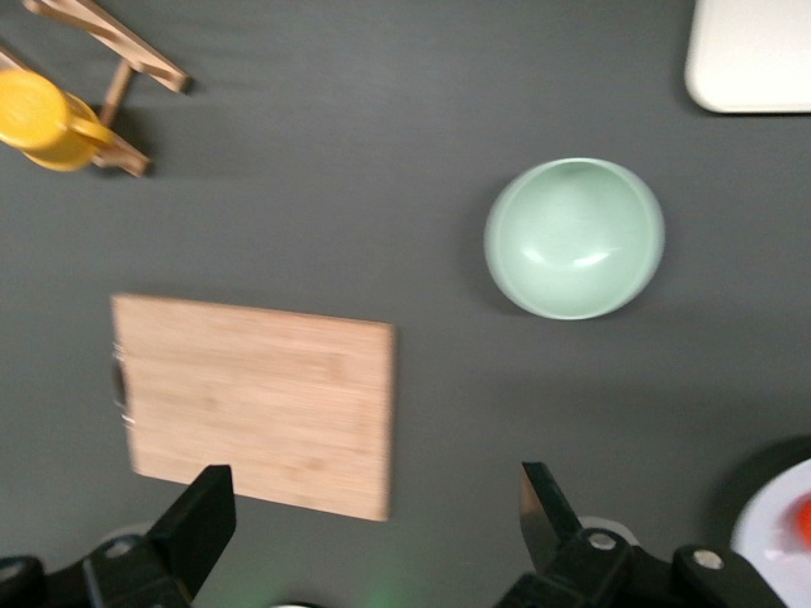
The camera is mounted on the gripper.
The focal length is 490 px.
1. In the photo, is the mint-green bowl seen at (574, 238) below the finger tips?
No
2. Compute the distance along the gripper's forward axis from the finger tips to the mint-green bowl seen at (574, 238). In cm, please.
Roughly 29.2cm
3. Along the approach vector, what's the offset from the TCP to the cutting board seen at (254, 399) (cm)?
Roughly 39.1cm
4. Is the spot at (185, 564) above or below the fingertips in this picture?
Below
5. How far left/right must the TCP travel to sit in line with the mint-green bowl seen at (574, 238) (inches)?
Right by 6.3in
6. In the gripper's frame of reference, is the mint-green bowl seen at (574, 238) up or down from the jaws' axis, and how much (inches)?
Up by 4.0in
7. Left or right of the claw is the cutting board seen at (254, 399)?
Left
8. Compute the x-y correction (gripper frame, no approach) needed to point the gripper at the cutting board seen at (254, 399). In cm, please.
Left by 16.8cm / down by 7.6cm
